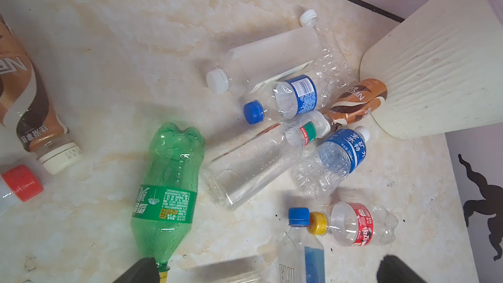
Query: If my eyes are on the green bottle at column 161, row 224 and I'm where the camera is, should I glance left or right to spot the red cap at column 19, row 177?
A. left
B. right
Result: A. left
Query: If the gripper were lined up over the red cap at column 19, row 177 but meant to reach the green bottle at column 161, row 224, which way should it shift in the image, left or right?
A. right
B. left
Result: A. right
